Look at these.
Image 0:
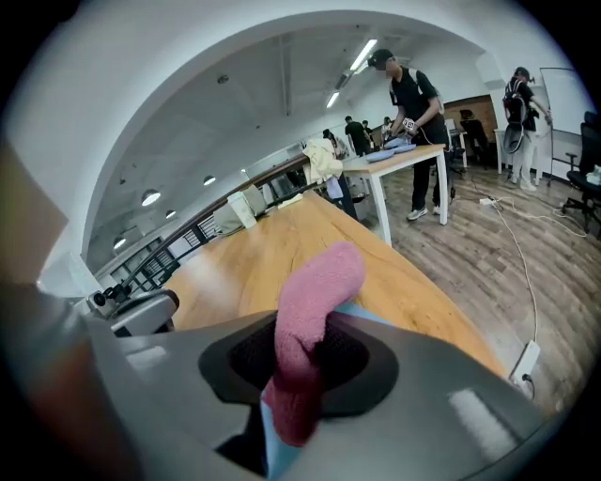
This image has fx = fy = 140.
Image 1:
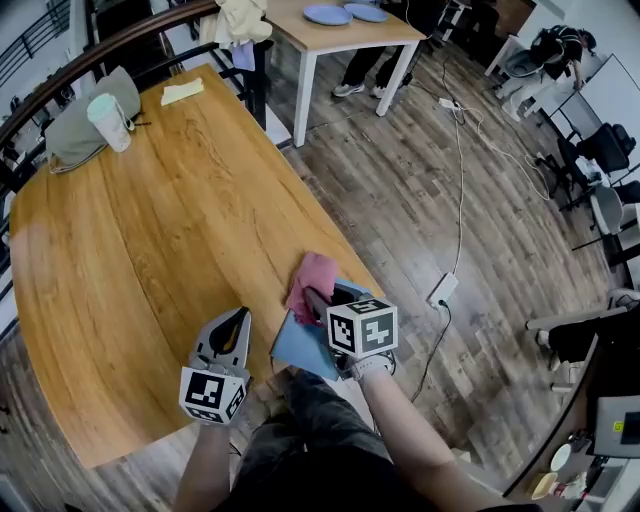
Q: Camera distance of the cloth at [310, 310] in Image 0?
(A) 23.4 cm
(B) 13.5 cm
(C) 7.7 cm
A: (C)
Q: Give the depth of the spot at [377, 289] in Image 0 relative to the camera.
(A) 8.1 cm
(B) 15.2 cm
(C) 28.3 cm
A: (B)
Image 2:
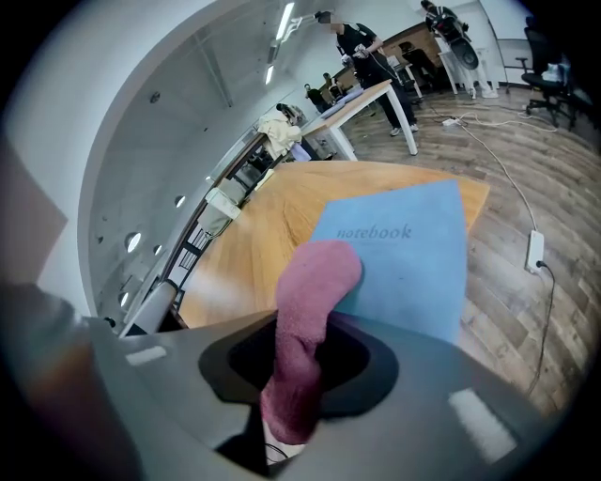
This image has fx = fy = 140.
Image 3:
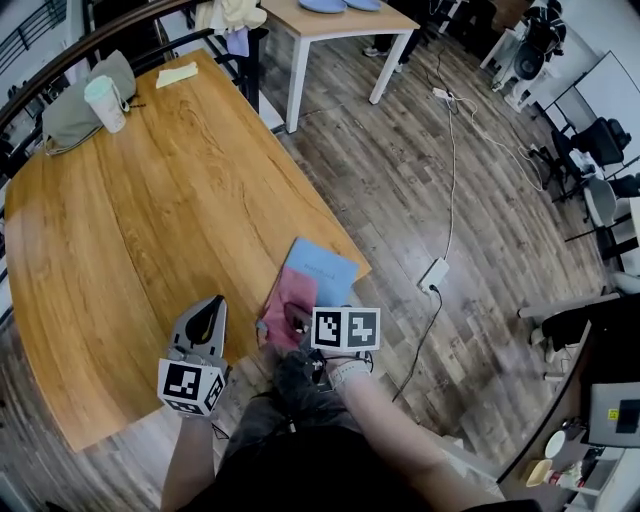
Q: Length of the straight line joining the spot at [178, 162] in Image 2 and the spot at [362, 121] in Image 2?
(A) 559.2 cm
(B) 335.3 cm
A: (A)
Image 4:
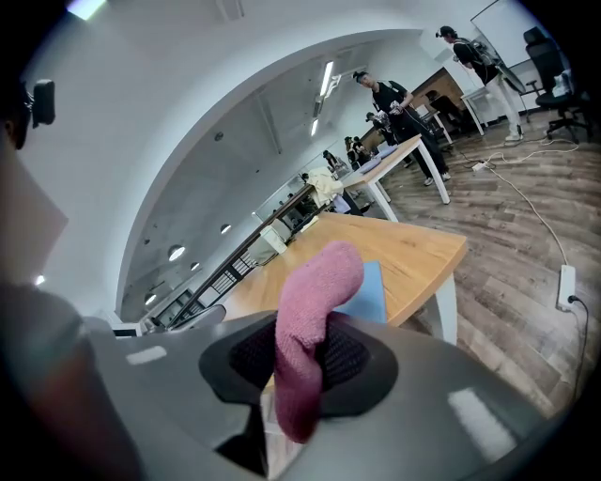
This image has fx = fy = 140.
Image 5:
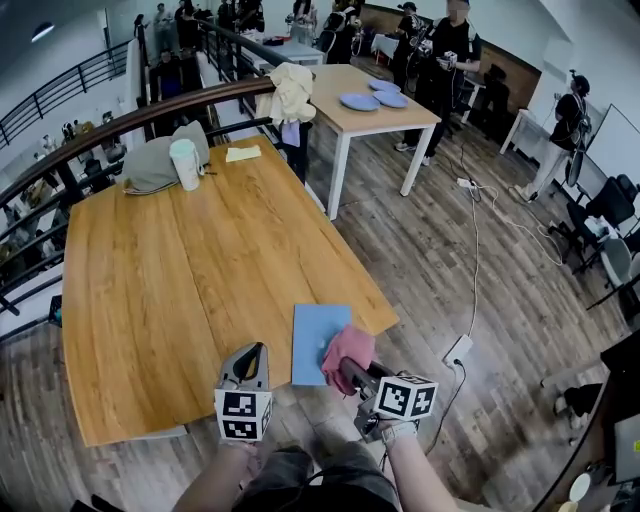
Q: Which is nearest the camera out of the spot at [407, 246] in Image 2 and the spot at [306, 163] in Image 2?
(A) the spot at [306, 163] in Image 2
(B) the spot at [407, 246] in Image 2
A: (B)
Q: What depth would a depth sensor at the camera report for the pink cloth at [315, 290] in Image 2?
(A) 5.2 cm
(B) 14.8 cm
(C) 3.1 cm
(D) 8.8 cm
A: (D)
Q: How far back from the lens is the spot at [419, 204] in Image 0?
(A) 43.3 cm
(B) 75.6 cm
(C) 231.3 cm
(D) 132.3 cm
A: (D)
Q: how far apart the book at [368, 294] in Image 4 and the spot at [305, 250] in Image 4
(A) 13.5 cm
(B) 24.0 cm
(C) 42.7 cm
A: (C)
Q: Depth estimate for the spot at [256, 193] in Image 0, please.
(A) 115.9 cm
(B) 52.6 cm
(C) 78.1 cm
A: (C)
